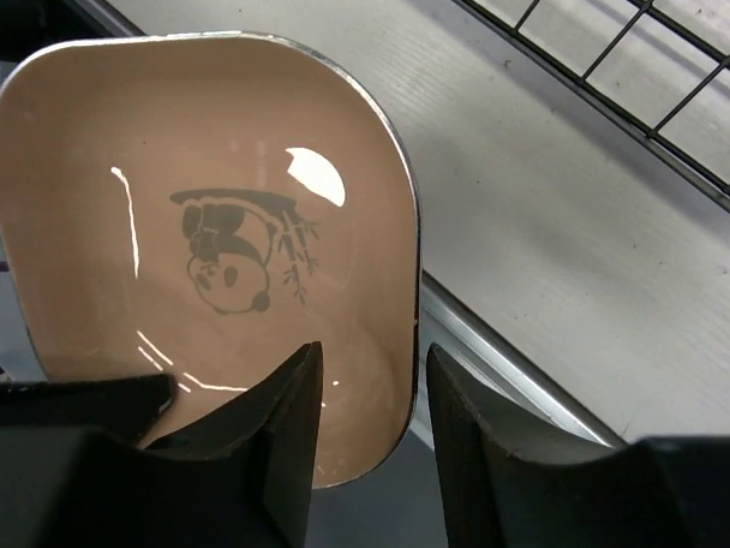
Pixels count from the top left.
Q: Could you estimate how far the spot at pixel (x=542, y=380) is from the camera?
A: Around 25.9 centimeters.
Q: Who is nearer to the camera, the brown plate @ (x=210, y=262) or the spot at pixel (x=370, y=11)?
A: The brown plate @ (x=210, y=262) is closer to the camera.
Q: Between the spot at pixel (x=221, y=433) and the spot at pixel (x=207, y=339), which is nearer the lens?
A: Looks like the spot at pixel (x=221, y=433).
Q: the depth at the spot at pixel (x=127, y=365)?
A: Depth: 18.8 centimeters.
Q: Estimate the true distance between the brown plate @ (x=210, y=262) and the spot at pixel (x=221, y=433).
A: About 10.8 centimeters apart.
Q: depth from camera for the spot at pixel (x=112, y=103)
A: Estimated at 15.5 centimeters.
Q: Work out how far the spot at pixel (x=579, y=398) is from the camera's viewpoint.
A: It's roughly 25.1 centimeters from the lens.
